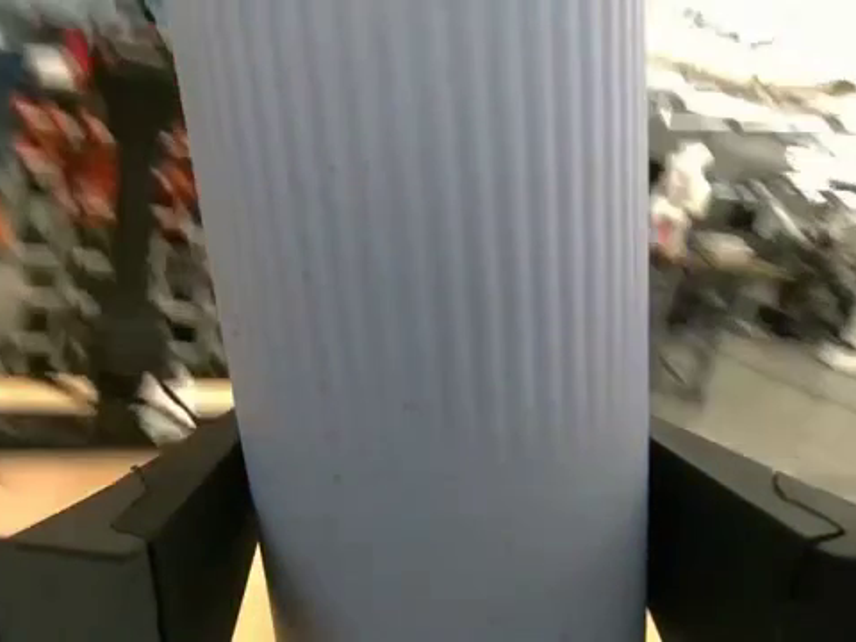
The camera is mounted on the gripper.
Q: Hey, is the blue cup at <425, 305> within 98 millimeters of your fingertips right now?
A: Yes
